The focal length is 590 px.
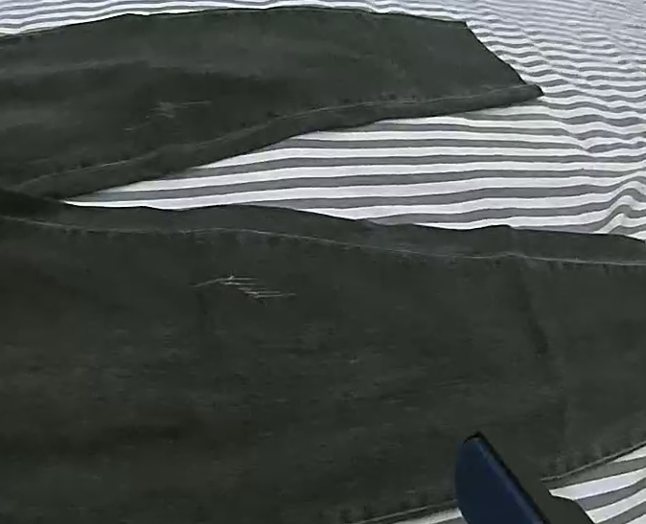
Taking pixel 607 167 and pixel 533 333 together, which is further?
pixel 607 167

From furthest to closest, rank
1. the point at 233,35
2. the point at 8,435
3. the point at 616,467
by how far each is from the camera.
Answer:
the point at 233,35 → the point at 616,467 → the point at 8,435

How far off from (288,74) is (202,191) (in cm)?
15.0

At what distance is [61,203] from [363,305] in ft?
0.66

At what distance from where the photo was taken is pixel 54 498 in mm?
255

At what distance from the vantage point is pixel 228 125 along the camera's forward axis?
0.42m

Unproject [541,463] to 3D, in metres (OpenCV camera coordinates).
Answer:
(0.132, 0.115, 0.316)

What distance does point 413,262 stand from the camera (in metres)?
0.37

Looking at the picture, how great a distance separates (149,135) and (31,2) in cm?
27.9

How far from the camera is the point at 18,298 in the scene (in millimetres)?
307

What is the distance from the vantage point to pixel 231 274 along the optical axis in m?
0.34

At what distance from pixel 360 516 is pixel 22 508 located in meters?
0.17

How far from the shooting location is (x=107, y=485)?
265 mm

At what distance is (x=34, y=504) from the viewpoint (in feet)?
0.82

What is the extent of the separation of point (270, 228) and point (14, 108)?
233mm

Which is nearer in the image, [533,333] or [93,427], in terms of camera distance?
[93,427]

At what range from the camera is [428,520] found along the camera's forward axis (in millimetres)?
287

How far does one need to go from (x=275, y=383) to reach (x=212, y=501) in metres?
0.07

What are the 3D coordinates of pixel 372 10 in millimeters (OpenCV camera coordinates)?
(61, -265, 587)

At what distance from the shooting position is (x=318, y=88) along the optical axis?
464 millimetres

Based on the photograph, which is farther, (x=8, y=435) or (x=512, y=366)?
(x=512, y=366)

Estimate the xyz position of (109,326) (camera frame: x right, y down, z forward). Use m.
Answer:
(-0.117, 0.036, 0.310)

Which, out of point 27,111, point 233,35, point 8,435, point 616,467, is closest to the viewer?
point 8,435
